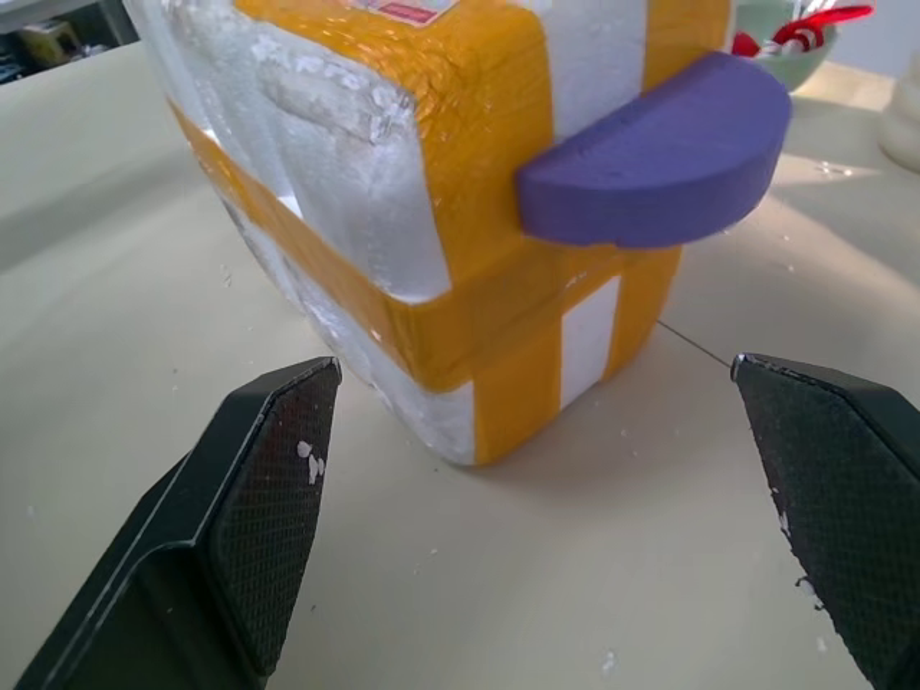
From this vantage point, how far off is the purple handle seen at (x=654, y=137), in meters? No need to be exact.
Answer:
~0.17 meters.
